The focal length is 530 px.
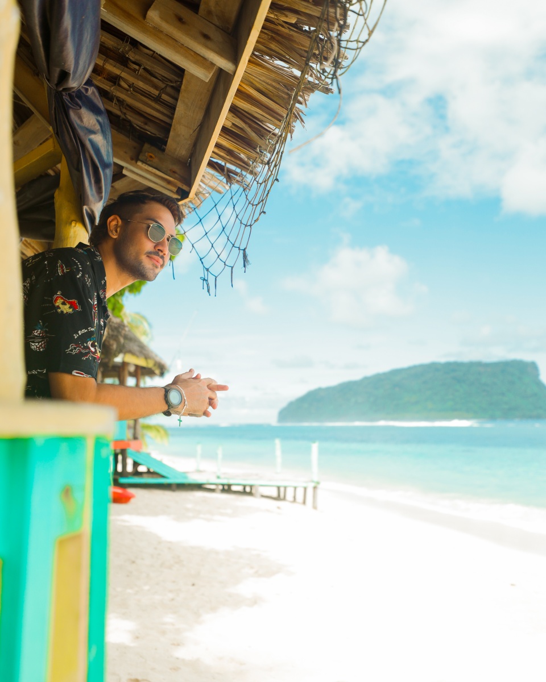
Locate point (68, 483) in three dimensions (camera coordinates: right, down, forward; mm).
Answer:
(-217, 152, 562)

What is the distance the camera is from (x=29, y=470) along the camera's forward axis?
509 mm

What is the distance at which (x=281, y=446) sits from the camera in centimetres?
6581

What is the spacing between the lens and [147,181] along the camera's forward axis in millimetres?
3428

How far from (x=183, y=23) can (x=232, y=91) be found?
0.33 meters

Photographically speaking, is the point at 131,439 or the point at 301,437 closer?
the point at 131,439

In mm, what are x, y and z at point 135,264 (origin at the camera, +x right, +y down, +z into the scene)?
(-571, -318, 2203)

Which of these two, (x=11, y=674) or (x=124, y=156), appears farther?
(x=124, y=156)

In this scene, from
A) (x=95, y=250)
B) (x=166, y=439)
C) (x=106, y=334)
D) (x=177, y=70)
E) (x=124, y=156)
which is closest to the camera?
(x=95, y=250)

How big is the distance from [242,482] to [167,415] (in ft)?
41.3

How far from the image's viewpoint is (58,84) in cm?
208

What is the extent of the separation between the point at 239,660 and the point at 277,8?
4.16 meters

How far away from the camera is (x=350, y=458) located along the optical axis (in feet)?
141

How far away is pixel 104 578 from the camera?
0.74 metres

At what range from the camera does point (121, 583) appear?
5711 mm

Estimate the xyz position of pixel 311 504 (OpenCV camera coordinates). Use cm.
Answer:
(110, 469, 1513)

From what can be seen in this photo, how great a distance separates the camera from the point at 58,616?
561mm

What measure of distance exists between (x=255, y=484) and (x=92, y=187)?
1182 cm

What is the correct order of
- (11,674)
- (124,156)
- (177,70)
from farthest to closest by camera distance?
(124,156)
(177,70)
(11,674)

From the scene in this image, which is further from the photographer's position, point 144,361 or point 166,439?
point 166,439

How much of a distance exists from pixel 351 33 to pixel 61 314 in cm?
150

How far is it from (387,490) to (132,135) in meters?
23.4

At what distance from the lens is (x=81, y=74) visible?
205 cm
